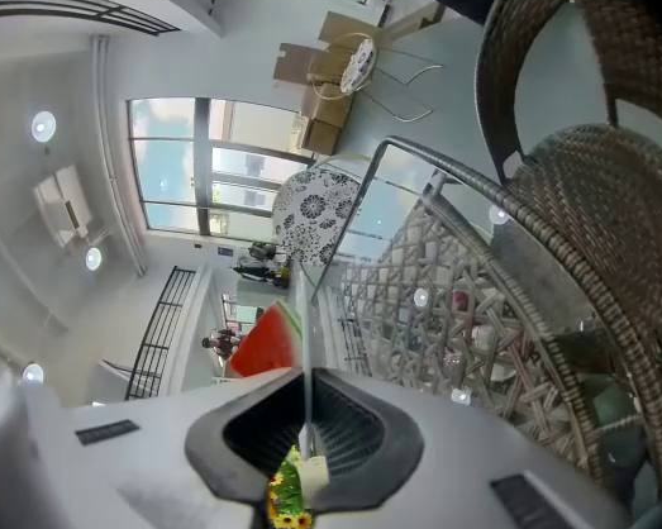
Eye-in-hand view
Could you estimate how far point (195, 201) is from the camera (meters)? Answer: 3.766 m
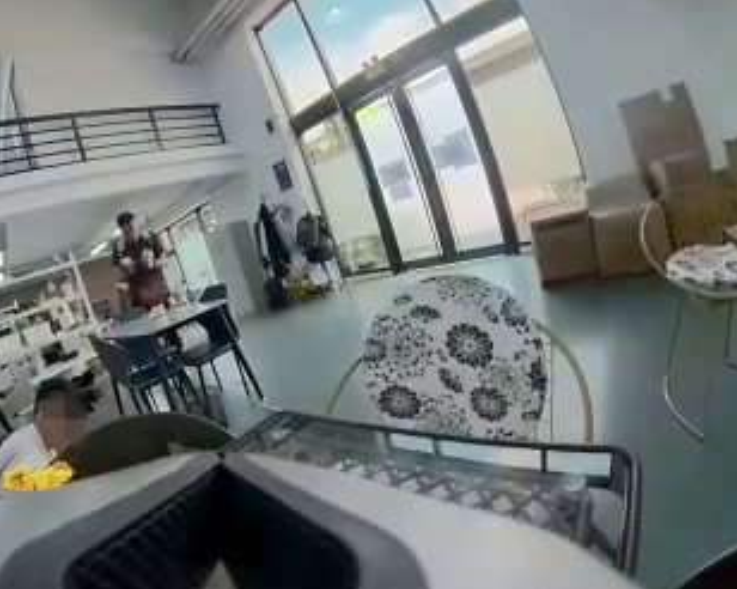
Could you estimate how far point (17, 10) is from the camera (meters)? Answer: 2.311 m
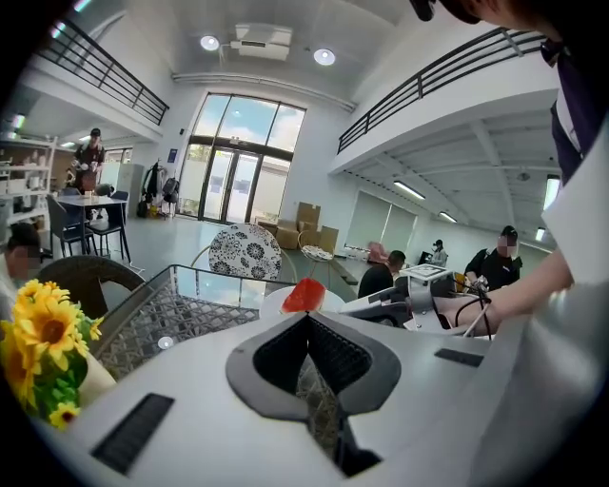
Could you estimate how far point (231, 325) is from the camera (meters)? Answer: 0.305 m
